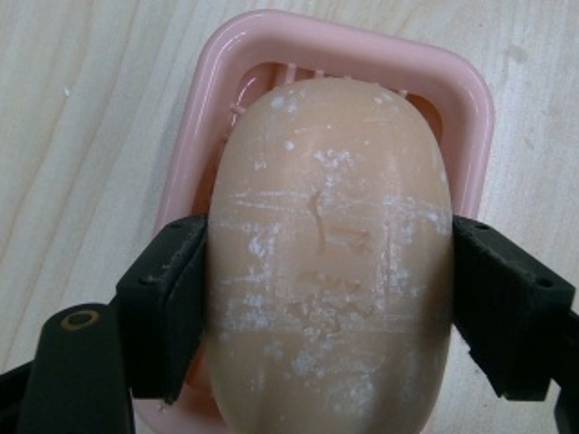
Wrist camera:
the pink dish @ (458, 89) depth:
11 centimeters
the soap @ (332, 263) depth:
7 centimeters
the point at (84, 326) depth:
6 centimeters
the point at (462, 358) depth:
14 centimeters
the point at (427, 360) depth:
8 centimeters
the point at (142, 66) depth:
14 centimeters
